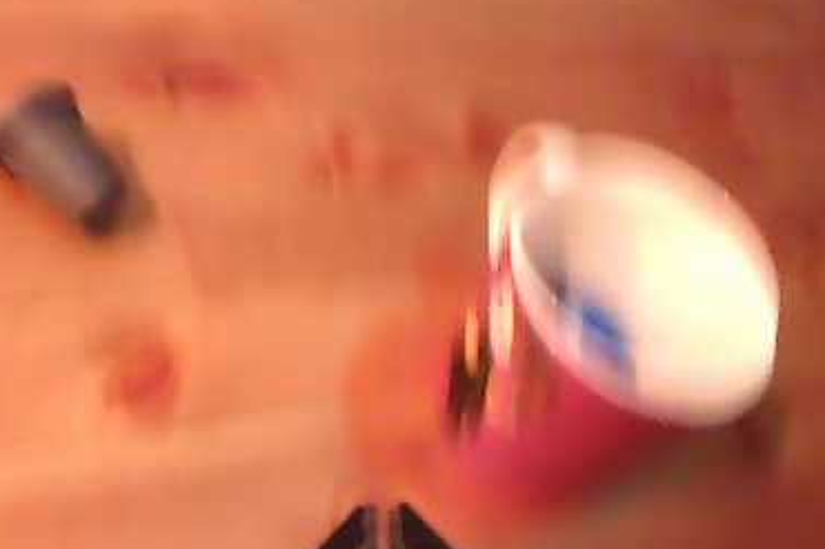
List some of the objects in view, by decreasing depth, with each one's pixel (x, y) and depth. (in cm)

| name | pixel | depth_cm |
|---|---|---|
| red and white mug | [628, 301] | 33.4 |
| blue object | [605, 341] | 32.5 |
| white object | [688, 276] | 31.6 |

